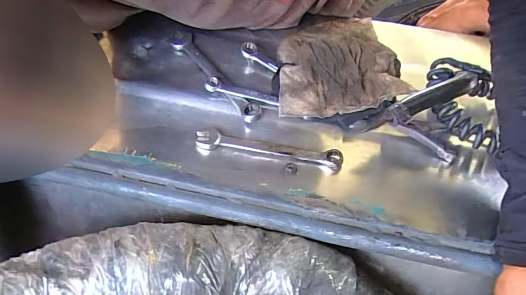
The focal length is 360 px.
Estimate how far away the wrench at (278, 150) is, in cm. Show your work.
Edges: (195, 137), (343, 157)
Physical span parallel to the image plane ≈ 14.9 cm
Span in the image = sqrt((343 - 195)^2 + (157 - 137)^2) = 149 px
Distance from the camera = focal length * physical span / span in the image = 360 * 14.9 / 149 = 36.0 cm
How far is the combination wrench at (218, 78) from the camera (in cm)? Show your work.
Edges: (171, 38), (262, 112)
Physical span parallel to the image plane ≈ 13.5 cm
Span in the image = sqrt((262 - 171)^2 + (112 - 38)^2) = 117 px
Distance from the camera = focal length * physical span / span in the image = 360 * 13.5 / 117 = 41.5 cm
